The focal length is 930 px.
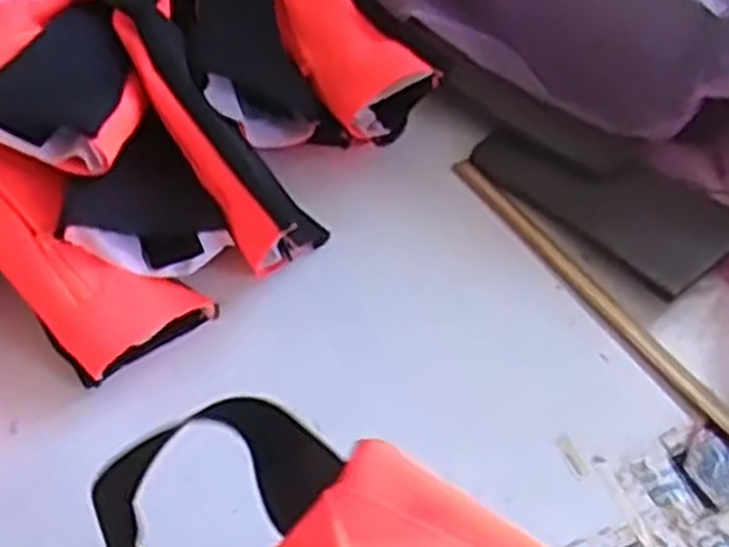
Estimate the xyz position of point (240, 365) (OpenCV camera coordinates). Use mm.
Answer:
(-84, 62, 615)

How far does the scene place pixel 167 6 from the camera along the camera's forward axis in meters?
0.742

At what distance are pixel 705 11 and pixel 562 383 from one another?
10.60 inches

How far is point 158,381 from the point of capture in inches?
23.69

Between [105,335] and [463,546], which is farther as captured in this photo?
[105,335]

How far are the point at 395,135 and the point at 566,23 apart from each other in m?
0.152

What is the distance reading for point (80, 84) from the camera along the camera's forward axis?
2.075 feet

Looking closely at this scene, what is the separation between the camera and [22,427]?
0.580 m

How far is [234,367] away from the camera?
2.012ft

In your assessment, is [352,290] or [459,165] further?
[459,165]

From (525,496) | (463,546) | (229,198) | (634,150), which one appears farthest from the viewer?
(634,150)

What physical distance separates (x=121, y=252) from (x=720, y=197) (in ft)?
1.422

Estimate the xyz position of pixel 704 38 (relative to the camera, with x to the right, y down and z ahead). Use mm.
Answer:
(229, -158, 660)

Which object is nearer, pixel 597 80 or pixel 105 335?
pixel 105 335

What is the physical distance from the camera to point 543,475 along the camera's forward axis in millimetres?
565

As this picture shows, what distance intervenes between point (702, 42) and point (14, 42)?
0.474m

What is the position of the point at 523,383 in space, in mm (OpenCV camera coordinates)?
(104, 73, 615)

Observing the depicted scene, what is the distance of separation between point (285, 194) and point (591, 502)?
1.028ft

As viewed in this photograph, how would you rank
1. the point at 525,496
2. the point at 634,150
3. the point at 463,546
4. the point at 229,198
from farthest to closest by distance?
the point at 634,150 → the point at 229,198 → the point at 525,496 → the point at 463,546

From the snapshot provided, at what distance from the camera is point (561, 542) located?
0.541 metres

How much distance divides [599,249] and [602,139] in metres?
0.094

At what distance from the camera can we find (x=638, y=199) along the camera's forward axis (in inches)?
27.42

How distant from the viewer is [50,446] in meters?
0.573
